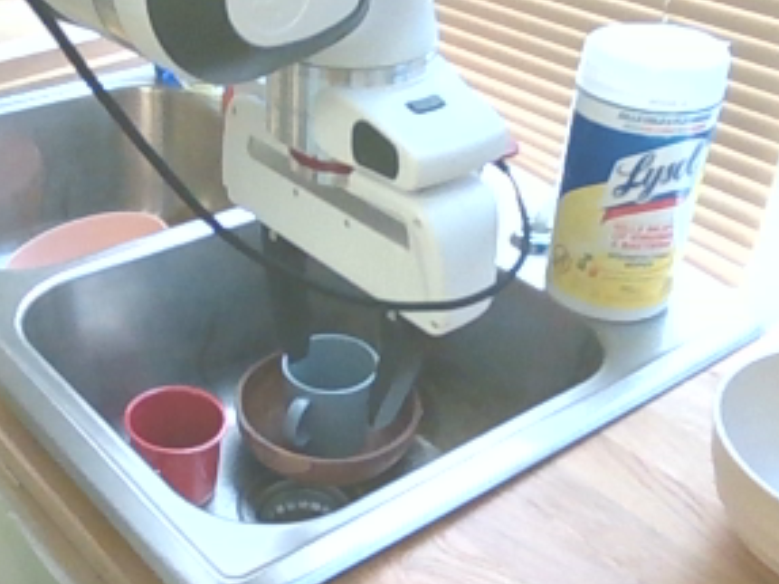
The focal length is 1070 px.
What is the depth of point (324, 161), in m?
0.550
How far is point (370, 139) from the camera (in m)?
0.504
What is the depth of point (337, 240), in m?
0.582
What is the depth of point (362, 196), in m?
0.554
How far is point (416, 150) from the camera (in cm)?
49.0
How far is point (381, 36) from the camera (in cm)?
49.7
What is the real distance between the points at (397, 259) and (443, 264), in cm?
3.8
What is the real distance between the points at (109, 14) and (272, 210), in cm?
19.2
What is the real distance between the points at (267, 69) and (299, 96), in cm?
7.5
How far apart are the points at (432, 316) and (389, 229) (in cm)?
5.0
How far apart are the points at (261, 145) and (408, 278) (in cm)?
13.4
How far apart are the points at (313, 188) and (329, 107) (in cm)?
7.7
